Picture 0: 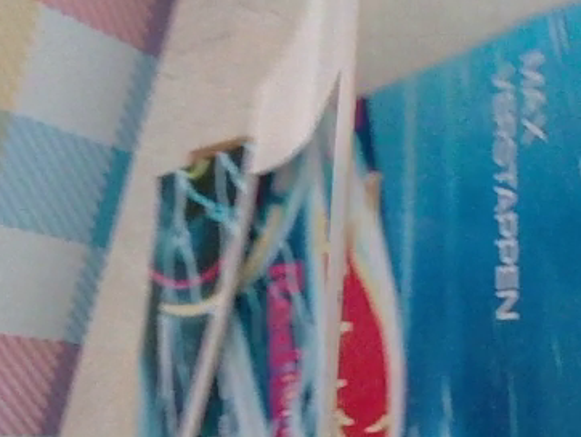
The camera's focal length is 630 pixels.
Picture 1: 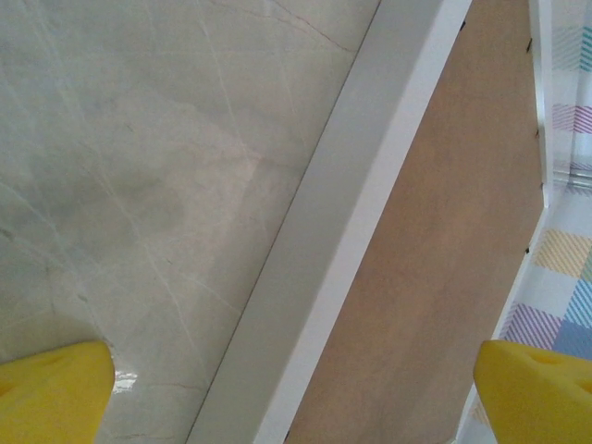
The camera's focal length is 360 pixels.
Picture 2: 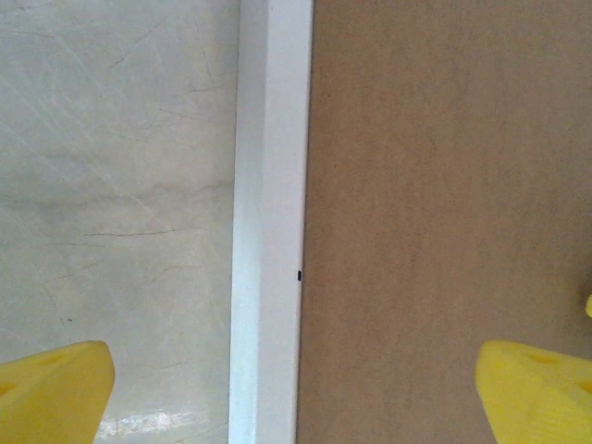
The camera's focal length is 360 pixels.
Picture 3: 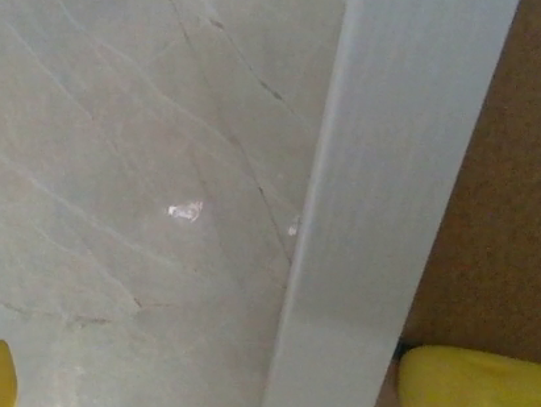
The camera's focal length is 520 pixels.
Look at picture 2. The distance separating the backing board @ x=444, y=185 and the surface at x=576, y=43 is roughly 14.9 centimetres.
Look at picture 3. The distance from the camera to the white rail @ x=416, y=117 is 7.6 centimetres.
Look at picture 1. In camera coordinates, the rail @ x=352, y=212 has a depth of 11.3 centimetres.
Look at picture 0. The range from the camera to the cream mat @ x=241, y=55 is 41.4 centimetres.
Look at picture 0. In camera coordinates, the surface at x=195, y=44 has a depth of 46.5 centimetres.
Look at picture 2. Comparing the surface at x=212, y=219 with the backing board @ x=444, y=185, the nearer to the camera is the surface at x=212, y=219.
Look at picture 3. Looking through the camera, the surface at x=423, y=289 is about 11.0 centimetres away.
